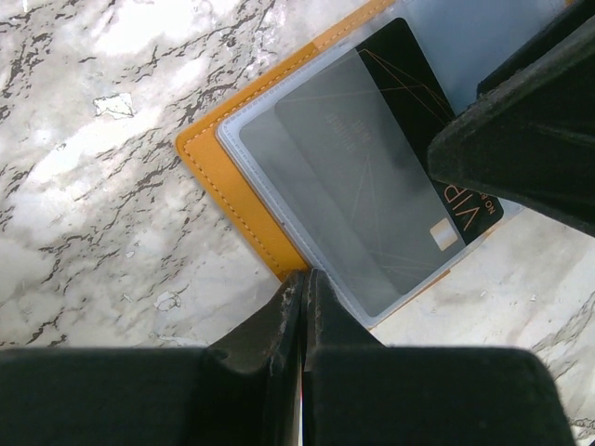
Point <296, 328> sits 0.10 m from the camera.
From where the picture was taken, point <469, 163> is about 0.11 m away.
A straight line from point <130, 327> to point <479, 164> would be 0.13 m long.
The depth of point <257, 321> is 0.09 m.
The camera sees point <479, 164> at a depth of 0.11 m.
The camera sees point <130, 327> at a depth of 0.15 m.
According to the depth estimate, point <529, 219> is 0.17 m from the camera.
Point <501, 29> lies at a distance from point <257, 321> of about 0.14 m.
